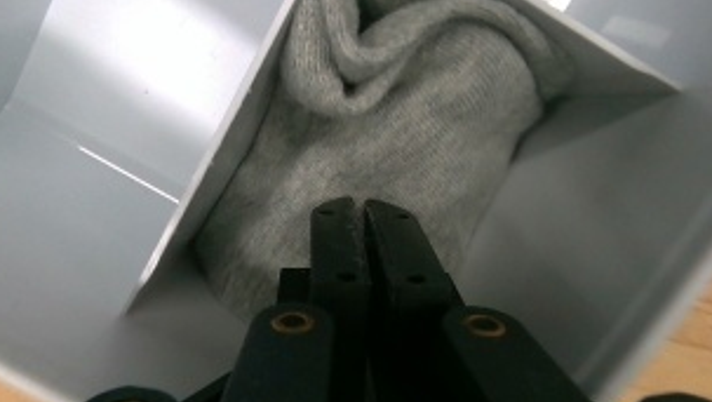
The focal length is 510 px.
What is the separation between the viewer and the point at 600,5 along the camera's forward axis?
123 millimetres

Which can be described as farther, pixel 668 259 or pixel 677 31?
pixel 677 31

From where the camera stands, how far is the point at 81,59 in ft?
0.412

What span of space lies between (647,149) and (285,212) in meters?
0.062

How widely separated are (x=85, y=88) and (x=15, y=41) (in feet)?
0.059

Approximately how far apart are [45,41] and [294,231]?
0.277 feet

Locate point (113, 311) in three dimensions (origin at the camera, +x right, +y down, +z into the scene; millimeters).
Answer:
(-41, 19, 82)

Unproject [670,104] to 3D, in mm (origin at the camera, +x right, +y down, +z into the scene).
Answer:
(49, -15, 84)

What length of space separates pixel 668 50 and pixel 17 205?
0.121 metres

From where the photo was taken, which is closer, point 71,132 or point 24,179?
point 24,179

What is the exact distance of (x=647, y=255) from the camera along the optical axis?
7.2cm

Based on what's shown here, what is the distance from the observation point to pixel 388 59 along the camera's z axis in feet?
0.289

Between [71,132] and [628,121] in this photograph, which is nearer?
[628,121]

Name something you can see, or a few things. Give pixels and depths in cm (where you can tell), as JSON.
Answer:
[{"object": "grey sock", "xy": [384, 121], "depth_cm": 9.9}, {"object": "divider", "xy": [224, 165]}]

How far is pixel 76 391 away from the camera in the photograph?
0.062 metres

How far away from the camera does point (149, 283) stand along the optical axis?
83mm

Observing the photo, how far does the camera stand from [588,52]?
0.088m

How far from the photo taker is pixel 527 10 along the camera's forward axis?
0.088m
